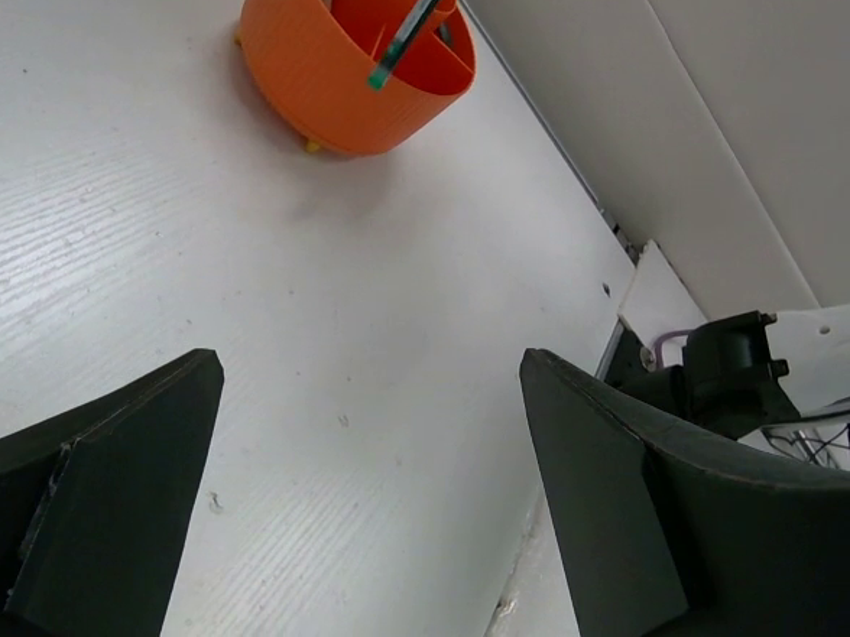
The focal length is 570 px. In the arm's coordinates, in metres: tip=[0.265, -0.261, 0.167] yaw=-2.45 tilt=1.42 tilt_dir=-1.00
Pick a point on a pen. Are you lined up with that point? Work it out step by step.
Pen: at (421, 12)
Going straight down, the gripper lands at: (162, 464)
Gap right in the image ~ 0.045 m
Gap up in the image ~ 0.209 m
Image right, in the arm's axes = (cos(yaw), sin(yaw)) = (cos(-2.45), sin(-2.45)) = (-0.770, -0.638)
Image up, in the arm's axes = (-sin(yaw), cos(yaw)) = (0.638, -0.770)
Move = gap right * image right + gap up * image up = 0.045 * (-0.770, -0.638) + 0.209 * (0.638, -0.770) = (0.099, -0.190) m
Goal = tip + move = (0.265, -0.261) + (0.099, -0.190) = (0.364, -0.451) m
Length of the move = sqrt(0.099**2 + (-0.190)**2) = 0.214 m
Lined up (within 0.02 m)? 0.214 >= 0.02, so no
